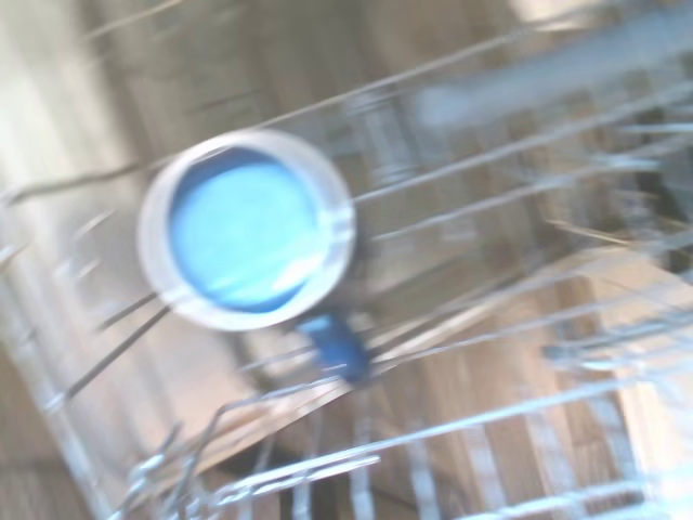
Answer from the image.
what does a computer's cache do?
It keeps recently or frequently used data close by so it can be accessed faster.

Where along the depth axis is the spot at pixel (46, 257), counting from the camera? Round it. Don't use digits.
forty-six centimetres

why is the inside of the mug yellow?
It isn't yellow, the inside of the mug is blue.

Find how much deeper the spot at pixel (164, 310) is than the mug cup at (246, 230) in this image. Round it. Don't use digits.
twenty centimetres

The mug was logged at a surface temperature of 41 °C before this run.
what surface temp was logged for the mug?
41 °C

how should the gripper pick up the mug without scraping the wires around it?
Grip it by the rim or handle and lift it straight up, clear of the wires.

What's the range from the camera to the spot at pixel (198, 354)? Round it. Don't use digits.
forty-nine centimetres

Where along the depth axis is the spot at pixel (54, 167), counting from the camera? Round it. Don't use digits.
forty-five centimetres

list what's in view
a mug, a wire rack, a wooden surface

